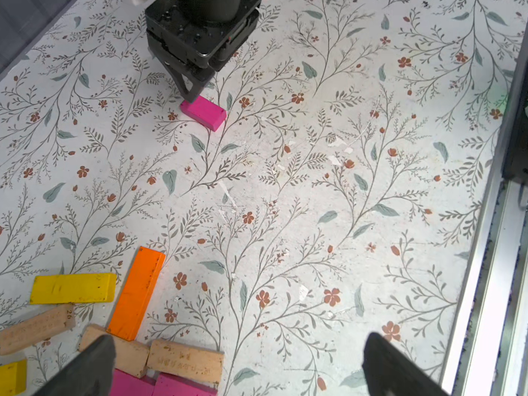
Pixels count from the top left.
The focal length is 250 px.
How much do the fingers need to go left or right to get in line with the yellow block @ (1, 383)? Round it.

0.24 m left, more or less.

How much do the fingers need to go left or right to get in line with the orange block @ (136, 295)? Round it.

0.11 m left, more or less.

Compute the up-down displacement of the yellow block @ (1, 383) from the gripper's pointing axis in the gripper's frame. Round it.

0.18 m down.

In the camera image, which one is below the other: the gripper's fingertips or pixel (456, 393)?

Pixel (456, 393) appears below the gripper's fingertips in the camera image.

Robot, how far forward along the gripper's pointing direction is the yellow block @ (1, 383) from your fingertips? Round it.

About 0.09 m, forward only.

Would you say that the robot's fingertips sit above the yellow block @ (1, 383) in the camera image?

Yes.

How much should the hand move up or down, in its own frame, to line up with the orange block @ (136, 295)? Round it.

The gripper should go 0.12 m down.

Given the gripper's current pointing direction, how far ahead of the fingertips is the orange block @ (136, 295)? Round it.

Around 0.14 m to go.

